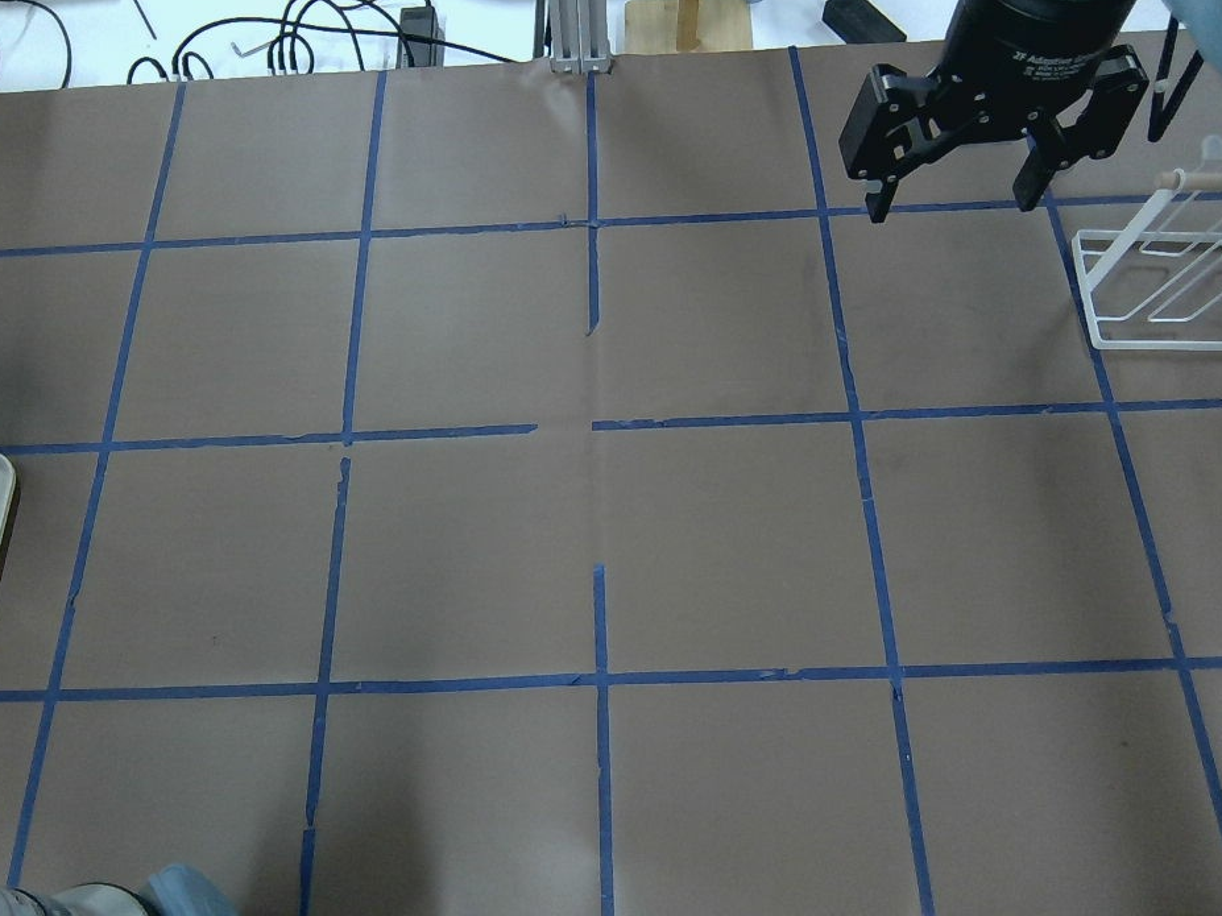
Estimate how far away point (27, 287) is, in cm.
99.1
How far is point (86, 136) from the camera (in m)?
1.08
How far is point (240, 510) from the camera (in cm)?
86.9
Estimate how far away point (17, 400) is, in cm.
93.7
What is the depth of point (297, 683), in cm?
79.9
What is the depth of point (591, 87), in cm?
105.0
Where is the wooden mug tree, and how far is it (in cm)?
(687, 21), 114.4 cm
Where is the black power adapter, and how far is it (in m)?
(849, 15), 1.162 m
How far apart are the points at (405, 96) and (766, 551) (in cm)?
66.9
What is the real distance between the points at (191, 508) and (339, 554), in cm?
15.5
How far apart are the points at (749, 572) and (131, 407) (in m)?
0.62
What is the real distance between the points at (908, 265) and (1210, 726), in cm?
48.8
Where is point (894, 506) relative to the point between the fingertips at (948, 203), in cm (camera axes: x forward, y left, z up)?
26.3, -5.7, -20.7
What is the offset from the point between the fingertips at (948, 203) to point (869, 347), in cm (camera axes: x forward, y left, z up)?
33.1, -5.6, -5.5
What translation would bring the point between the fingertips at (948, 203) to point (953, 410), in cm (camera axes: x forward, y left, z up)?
29.8, -12.5, -11.9
